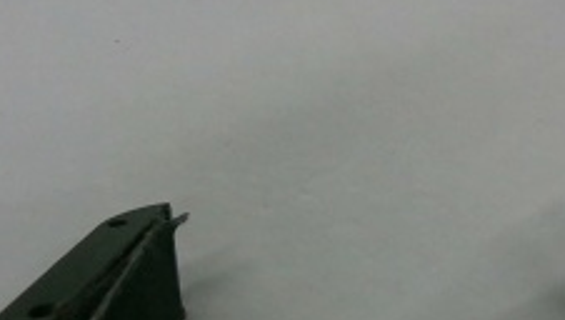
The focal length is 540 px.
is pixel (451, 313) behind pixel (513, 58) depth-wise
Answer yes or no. No
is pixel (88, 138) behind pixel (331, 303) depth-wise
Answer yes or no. Yes
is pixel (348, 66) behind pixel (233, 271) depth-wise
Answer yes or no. Yes
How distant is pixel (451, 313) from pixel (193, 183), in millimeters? 61
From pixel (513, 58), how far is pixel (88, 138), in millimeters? 106
